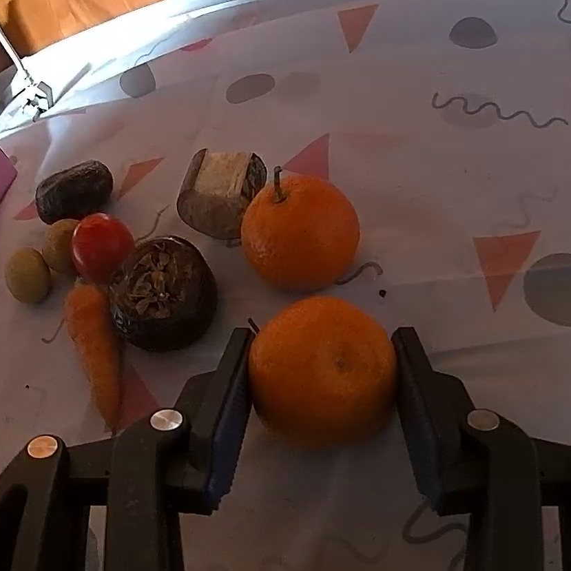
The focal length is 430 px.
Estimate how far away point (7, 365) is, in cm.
14.5
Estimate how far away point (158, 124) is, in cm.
24.6
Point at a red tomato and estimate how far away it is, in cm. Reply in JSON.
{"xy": [100, 238], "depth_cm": 15.8}
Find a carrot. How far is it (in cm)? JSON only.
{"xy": [92, 335], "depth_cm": 13.4}
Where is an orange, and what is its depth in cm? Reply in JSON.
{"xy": [322, 363], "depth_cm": 9.7}
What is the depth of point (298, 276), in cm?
13.2
